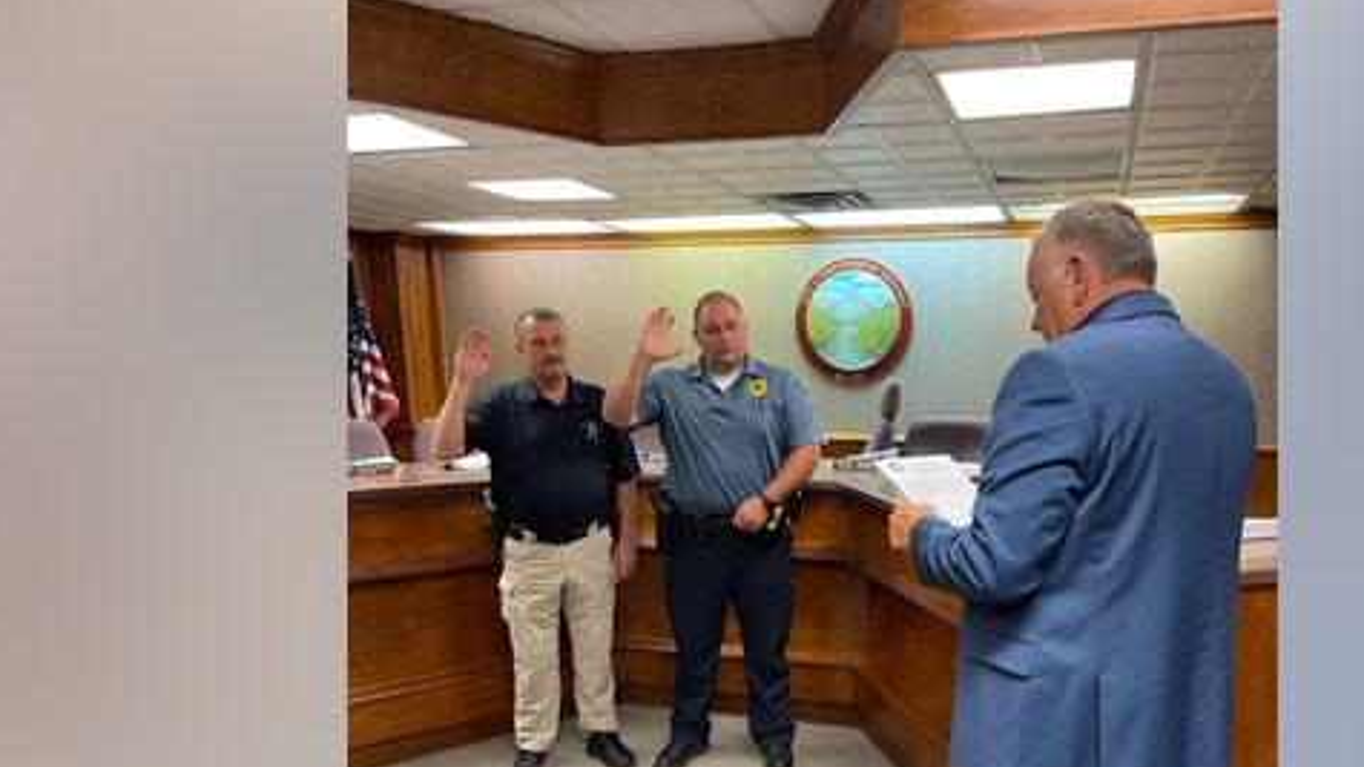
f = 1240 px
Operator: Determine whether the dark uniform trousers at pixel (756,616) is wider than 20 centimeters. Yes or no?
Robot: yes
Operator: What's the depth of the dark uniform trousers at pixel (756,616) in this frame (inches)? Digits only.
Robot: 170.8
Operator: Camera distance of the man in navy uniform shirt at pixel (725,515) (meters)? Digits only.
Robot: 4.282
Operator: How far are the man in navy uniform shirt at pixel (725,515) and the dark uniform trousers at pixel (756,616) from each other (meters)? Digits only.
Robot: 0.377
